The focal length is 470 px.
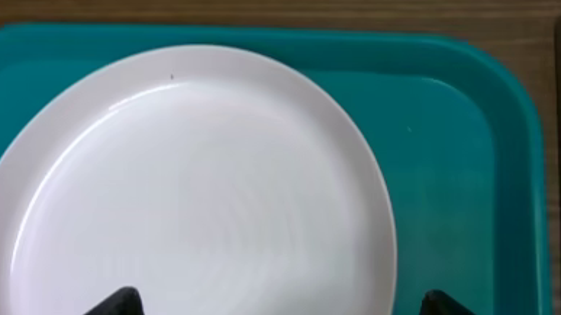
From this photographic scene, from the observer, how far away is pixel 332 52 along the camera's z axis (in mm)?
228

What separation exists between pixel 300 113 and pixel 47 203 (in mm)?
129

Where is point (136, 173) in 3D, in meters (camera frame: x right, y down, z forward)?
(-0.069, 0.007, 0.226)

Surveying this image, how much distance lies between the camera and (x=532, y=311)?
0.177m

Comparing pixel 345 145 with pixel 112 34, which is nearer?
pixel 345 145

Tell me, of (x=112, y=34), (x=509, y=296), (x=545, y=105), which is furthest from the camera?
(x=112, y=34)

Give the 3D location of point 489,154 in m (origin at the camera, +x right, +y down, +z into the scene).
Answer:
(0.092, -0.001, 0.208)

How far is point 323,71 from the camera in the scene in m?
0.234

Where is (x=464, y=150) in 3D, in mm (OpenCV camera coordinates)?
(82, -3, 211)

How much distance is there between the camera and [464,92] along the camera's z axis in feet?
0.715

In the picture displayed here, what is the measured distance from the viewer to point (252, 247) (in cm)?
20.5

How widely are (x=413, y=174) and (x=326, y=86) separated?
0.060m

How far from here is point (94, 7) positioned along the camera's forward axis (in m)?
0.275

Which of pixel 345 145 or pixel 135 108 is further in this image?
pixel 135 108

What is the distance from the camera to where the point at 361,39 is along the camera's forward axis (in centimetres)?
22.2

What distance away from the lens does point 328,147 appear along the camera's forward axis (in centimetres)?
20.6

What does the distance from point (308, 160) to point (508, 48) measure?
4.47 inches

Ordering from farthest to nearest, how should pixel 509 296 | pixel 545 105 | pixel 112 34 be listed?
pixel 112 34 → pixel 545 105 → pixel 509 296

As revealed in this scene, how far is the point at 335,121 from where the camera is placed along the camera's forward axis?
203mm

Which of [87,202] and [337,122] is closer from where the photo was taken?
[337,122]

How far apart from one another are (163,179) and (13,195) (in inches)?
2.79

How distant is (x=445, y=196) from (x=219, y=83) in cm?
11.7
